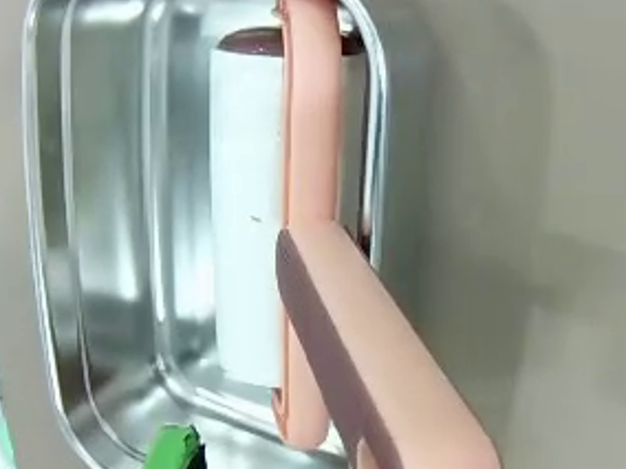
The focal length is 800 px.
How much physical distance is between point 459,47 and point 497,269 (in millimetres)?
69

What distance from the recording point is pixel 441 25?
0.230 meters

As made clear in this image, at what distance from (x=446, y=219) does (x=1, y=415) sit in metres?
0.576

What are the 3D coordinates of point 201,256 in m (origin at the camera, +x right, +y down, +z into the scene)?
(-0.043, 0.008, 0.303)

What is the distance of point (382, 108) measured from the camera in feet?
0.612

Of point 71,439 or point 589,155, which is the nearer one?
point 589,155

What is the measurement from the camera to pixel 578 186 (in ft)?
0.730

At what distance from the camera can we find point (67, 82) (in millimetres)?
258

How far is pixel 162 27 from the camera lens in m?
0.277

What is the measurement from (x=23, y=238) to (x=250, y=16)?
0.168 meters

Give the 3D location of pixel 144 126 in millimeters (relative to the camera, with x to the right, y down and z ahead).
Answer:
(-63, -39, 290)

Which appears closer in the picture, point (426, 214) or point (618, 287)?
point (618, 287)

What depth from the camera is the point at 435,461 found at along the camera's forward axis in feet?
0.377

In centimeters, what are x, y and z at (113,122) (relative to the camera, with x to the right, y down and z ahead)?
(-7.2, -4.0, 28.0)

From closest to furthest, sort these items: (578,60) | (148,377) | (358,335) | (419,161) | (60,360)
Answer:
(358,335)
(578,60)
(419,161)
(60,360)
(148,377)

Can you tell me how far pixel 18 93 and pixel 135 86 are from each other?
8.4 cm

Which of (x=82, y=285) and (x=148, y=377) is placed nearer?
(x=82, y=285)

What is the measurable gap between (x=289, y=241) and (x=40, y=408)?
0.853 feet

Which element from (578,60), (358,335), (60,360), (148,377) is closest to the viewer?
(358,335)

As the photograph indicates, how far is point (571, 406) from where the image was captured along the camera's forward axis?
0.797ft

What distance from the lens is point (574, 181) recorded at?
22.3 cm

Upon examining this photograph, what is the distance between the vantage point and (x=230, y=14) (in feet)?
0.869

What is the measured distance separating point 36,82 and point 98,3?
0.033m
